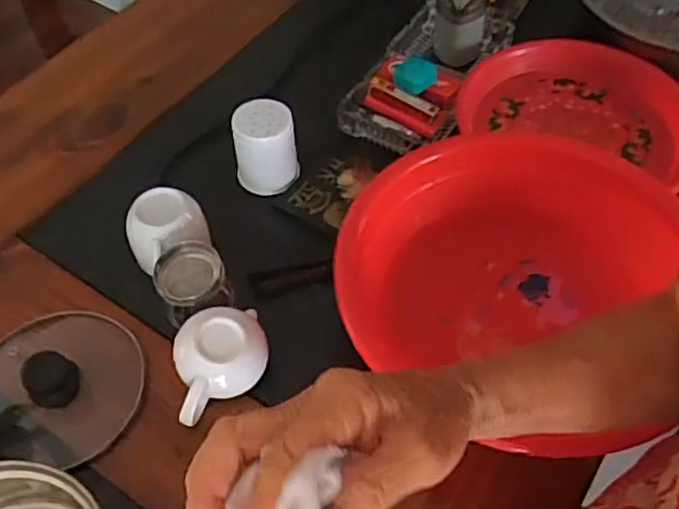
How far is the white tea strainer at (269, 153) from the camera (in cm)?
71.2
